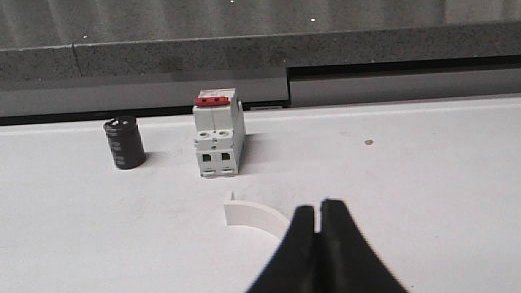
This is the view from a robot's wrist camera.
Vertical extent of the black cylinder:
4.8 cm
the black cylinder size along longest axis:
5.3 cm
